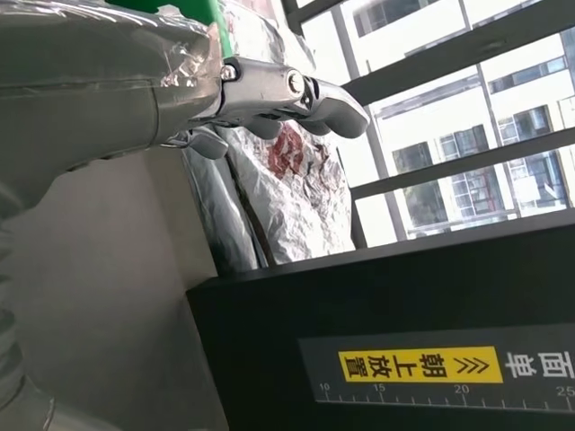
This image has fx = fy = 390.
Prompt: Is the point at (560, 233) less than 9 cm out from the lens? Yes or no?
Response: No

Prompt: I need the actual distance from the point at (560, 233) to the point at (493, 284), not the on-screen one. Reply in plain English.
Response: In the real scene, the point at (560, 233) and the point at (493, 284) are separated by 35 mm, point to point.

